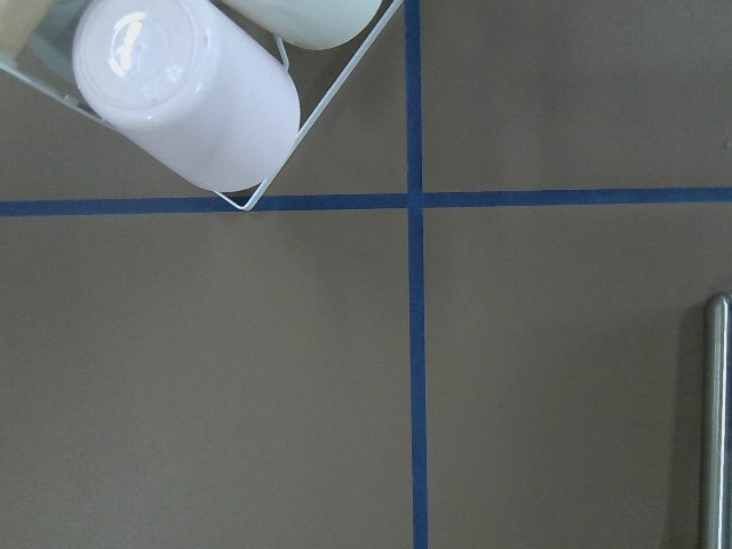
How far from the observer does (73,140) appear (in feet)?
1.142

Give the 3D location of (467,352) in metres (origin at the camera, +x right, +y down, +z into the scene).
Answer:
(0.067, 0.050, 0.353)

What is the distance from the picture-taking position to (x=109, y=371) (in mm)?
354

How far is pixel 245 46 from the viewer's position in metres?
0.212

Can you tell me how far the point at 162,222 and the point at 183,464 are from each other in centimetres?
16.3

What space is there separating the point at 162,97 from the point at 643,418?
0.344 meters

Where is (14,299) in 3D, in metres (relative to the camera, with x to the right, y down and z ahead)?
(-0.234, 0.014, 0.352)

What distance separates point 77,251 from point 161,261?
56 millimetres

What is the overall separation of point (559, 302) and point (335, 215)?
0.159 metres

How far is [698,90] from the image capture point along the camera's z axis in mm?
346

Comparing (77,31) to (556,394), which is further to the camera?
(556,394)

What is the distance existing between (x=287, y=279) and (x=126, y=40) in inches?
7.38

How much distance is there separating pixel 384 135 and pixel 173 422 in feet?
0.777

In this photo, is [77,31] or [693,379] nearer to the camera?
[77,31]

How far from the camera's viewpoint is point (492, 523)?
1.175 ft

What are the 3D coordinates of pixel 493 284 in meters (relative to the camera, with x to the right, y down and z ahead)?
(0.084, 0.004, 0.352)

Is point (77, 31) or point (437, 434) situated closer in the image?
point (77, 31)

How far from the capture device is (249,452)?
35.6 cm

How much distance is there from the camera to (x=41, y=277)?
1.154ft

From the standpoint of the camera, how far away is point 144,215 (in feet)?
1.149

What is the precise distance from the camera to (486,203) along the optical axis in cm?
35.0
